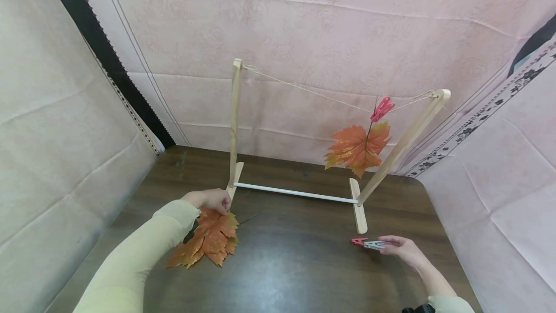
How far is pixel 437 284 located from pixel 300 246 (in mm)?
306

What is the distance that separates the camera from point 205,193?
1.592 ft

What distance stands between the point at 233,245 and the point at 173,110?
0.471 m

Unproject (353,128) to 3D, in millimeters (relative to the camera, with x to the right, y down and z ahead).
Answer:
(157, -67, 442)

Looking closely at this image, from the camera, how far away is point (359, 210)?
2.200ft

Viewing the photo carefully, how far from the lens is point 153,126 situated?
2.209ft

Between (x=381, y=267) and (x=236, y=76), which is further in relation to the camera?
(x=381, y=267)

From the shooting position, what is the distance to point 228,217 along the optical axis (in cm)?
55.7

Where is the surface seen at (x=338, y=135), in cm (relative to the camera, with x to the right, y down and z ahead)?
(12.8, -5.2, 44.6)

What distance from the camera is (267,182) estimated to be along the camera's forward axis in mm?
723

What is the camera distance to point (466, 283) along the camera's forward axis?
56.8cm

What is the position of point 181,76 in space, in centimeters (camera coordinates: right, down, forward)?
(-24.9, -22.7, 52.4)

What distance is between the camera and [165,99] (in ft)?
1.925

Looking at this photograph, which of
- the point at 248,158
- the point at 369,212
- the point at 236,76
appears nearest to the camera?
the point at 236,76

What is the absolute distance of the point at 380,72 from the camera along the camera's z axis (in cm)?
47.0

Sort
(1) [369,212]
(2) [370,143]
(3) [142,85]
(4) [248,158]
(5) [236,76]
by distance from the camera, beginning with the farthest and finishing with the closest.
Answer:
(4) [248,158]
(1) [369,212]
(3) [142,85]
(2) [370,143]
(5) [236,76]

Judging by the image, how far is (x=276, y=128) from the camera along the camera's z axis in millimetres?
671

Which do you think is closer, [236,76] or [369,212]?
[236,76]

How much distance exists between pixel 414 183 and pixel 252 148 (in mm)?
643

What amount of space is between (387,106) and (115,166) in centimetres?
70.9

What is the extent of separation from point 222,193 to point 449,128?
65.7 cm

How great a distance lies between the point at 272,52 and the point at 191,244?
55.6 cm

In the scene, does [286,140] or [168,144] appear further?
[168,144]
